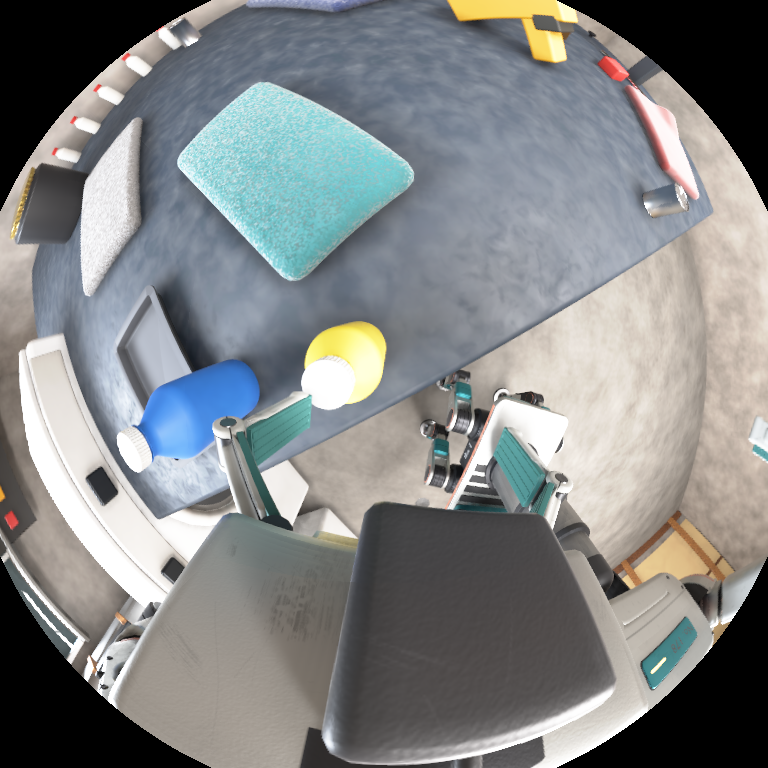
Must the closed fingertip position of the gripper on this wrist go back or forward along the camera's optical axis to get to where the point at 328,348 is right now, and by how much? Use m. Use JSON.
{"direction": "forward", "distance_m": 0.019}

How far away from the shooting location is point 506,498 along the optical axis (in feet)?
1.91

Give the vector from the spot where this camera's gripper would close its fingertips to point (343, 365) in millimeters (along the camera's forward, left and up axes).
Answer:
(-8, 39, 40)

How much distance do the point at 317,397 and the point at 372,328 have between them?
0.14 metres

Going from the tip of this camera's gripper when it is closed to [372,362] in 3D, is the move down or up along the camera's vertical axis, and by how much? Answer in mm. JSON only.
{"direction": "up", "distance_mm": 45}

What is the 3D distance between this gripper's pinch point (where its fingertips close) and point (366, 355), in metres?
0.06

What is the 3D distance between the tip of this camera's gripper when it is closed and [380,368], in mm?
62

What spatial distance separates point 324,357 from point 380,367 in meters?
0.06

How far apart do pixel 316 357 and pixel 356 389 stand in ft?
0.13

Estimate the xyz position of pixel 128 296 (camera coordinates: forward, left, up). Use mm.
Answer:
(310, 530, 181)

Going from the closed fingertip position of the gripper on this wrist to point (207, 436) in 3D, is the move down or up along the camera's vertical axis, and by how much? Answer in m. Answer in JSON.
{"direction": "down", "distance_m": 0.030}

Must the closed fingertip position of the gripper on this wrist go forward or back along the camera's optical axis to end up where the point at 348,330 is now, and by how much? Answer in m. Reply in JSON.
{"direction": "forward", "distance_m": 0.034}

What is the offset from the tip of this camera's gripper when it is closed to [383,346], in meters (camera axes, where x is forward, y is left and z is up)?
(0.100, 0.014, 0.068)

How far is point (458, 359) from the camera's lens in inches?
13.16

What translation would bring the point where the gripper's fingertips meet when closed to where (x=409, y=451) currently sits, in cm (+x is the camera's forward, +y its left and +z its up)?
(116.2, -12.5, -33.6)

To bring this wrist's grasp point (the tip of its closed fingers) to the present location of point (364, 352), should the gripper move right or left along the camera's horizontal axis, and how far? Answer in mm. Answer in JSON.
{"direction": "left", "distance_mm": 28}

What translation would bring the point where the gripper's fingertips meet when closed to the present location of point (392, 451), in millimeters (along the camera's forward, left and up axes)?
(1165, -33, -336)

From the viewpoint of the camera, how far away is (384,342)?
30.7 cm

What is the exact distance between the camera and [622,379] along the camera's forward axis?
3.854ft

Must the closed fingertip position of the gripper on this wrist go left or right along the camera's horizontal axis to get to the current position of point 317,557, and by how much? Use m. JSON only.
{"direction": "left", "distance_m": 0.026}
